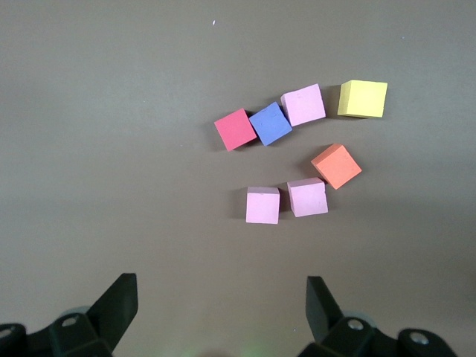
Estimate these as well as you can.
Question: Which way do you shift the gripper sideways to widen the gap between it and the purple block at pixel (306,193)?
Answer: Left

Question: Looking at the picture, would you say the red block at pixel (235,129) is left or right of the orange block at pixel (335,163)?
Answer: Left

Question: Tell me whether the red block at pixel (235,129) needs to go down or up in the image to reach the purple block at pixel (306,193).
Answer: Down

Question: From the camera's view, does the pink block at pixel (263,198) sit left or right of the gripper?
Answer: Right

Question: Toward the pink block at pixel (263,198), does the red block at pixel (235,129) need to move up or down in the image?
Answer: Down

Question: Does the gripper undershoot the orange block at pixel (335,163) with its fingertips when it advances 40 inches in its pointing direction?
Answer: No

